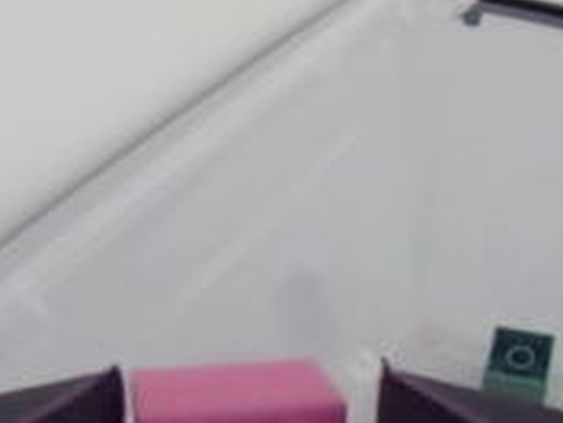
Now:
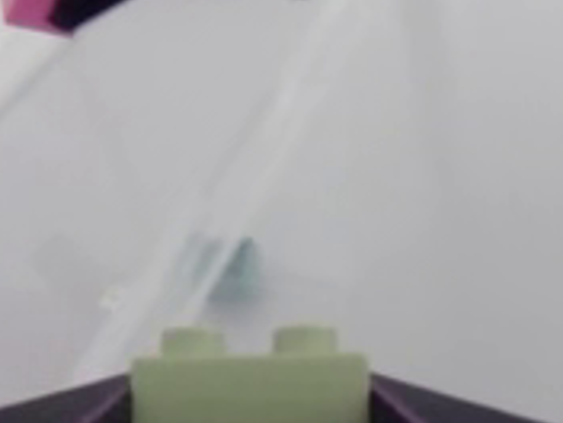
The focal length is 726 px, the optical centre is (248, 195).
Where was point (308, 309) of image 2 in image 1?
out of view
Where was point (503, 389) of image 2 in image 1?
out of view
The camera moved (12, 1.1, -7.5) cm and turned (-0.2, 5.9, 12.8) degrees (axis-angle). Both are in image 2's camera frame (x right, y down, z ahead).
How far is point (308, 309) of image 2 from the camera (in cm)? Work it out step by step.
Same point in image 1: out of view, so can't triangulate
Estimated depth ≈ 40.0 cm
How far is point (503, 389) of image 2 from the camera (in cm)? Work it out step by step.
Same point in image 1: out of view, so can't triangulate
Estimated depth ≈ 32.8 cm
